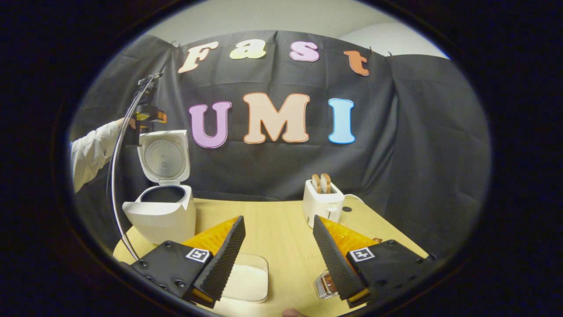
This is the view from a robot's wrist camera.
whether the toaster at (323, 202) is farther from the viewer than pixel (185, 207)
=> yep
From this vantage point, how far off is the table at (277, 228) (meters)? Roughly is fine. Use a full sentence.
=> The distance between the lens and the table at (277, 228) is 0.52 meters.
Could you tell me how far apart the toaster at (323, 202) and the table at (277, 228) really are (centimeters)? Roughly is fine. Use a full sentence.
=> The toaster at (323, 202) and the table at (277, 228) sit about 22 centimeters from each other.
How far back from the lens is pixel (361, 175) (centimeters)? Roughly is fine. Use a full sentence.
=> In camera coordinates, pixel (361, 175) has a depth of 85 centimeters.
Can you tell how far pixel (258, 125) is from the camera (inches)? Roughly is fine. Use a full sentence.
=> Along the camera's viewing axis, pixel (258, 125) is 30 inches out.
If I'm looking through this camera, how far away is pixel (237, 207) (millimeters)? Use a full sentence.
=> Pixel (237, 207) appears at a camera distance of 673 millimeters.
